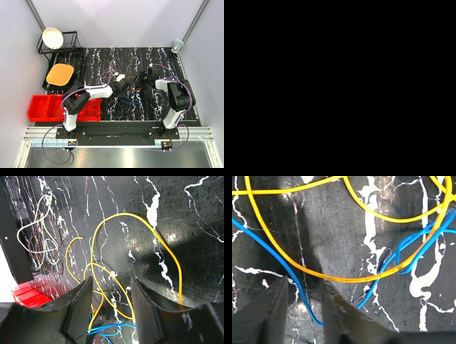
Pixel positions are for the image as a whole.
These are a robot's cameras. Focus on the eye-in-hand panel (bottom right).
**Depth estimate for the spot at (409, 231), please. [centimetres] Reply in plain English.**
The depth of the spot at (409, 231) is 16.5 cm.

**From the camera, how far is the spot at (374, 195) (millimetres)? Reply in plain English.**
The camera is separated from the spot at (374, 195) by 151 mm.

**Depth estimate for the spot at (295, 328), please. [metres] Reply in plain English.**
In this image, the depth of the spot at (295, 328) is roughly 0.160 m.

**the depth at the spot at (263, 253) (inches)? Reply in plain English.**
In this image, the depth of the spot at (263, 253) is roughly 5.5 in.

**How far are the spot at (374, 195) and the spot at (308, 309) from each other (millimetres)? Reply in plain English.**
The 3D distance between the spot at (374, 195) and the spot at (308, 309) comes to 77 mm.

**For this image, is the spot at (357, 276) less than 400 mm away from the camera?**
yes

